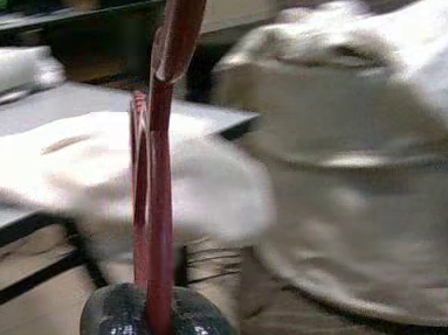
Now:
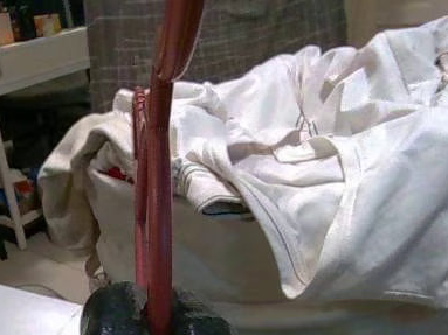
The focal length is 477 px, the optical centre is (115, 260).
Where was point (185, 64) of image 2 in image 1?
on the gripper
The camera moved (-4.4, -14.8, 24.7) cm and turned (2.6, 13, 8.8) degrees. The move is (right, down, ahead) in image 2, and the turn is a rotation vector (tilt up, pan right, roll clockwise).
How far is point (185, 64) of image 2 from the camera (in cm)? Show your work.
In image 1: it moves with the camera, so can't triangulate
Estimated depth: about 7.1 cm
